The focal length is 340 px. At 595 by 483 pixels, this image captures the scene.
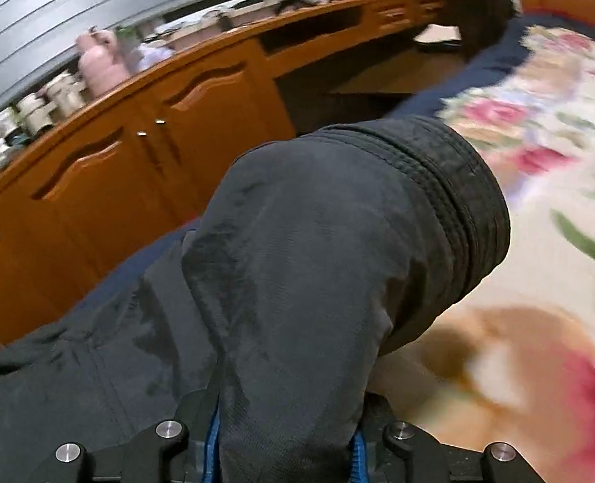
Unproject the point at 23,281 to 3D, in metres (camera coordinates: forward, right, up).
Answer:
(0.568, -0.567, -0.068)

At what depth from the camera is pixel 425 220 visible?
10.7cm

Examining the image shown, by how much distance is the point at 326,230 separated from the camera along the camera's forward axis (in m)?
0.098

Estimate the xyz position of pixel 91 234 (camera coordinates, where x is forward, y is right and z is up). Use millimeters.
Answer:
(662, -435, 24)

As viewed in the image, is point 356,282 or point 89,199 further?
point 89,199

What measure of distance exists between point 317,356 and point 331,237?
32mm

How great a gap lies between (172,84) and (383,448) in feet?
2.625

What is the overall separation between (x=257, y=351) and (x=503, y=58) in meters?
0.751

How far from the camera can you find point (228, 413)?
83mm

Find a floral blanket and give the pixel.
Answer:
(593, 206)

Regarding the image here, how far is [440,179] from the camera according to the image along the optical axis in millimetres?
111

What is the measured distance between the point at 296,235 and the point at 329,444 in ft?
0.188

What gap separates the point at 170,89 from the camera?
699 mm

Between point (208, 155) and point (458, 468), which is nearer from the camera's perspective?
point (458, 468)

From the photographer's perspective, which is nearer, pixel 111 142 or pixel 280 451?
pixel 280 451

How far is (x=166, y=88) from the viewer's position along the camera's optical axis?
69.1 centimetres

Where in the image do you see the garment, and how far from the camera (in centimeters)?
[315, 245], 9.7 centimeters

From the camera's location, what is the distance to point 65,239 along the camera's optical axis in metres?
0.623

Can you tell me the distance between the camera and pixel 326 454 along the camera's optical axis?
76 millimetres
